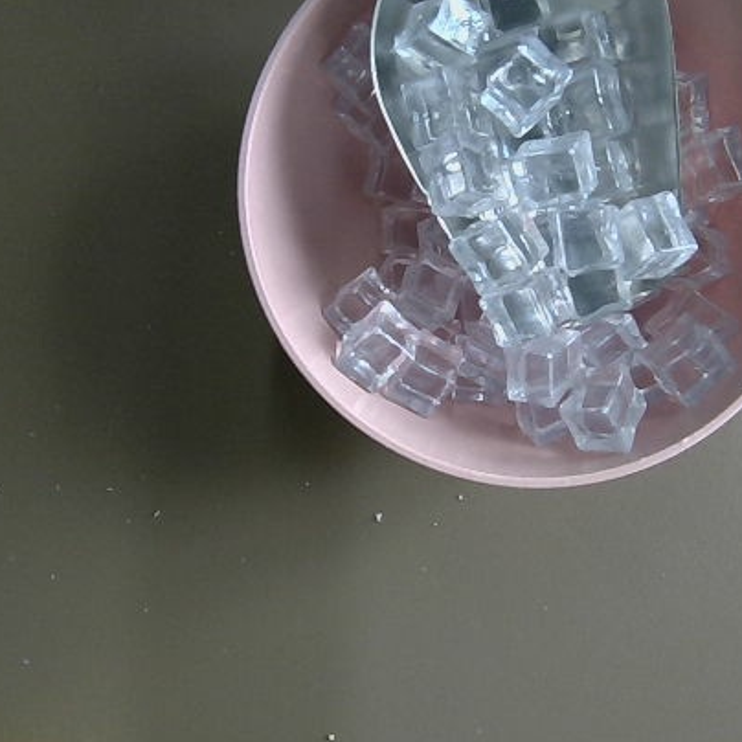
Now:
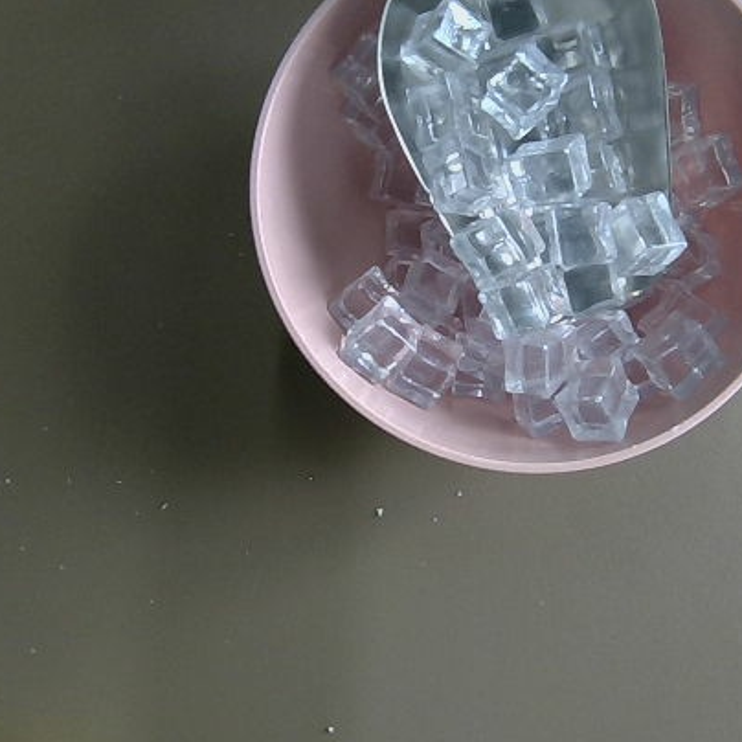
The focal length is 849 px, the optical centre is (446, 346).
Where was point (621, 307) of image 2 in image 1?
[628, 311]
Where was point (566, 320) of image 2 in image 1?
[570, 324]
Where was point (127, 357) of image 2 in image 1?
[115, 360]
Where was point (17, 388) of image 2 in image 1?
[2, 393]
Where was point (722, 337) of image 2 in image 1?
[733, 340]
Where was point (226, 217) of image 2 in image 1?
[215, 214]
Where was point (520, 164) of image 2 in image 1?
[522, 164]
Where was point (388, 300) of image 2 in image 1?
[384, 304]
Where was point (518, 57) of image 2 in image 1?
[520, 51]
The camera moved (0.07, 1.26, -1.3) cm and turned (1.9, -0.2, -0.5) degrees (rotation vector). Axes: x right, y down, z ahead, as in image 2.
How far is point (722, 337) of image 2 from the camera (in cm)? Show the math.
Match in image 1: (733, 340)
Lens distortion: small
With the camera's turn undone = (733, 340) rotated by (-1.9, 0.2, 0.5) degrees = (736, 371)
Disparity in y = 371 - 337 = 34 px
Pixels from centre = 371 - 346 = 25 px
Depth = (focal length * move down - pixels from centre * move ahead) / disparity = (849 * 1.26 - 25 * (-1.3)) / 34 = (1069.74 - (-32.5)) / 34 = 1102.24 / 34 = 32.4 cm
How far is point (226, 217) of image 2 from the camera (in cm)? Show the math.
Match in image 1: (215, 214)
Lens distortion: small
With the camera's turn undone = (215, 214) rotated by (-1.9, 0.2, 0.5) degrees = (220, 241)
Disparity in y = 241 - 217 = 24 px
Pixels from centre = 241 - 346 = -105 px
Depth = (focal length * move down - pixels from centre * move ahead) / disparity = (849 * 1.26 - (-105) * (-1.3)) / 24 = (1069.74 - 136.5) / 24 = 933.24 / 24 = 38.9 cm
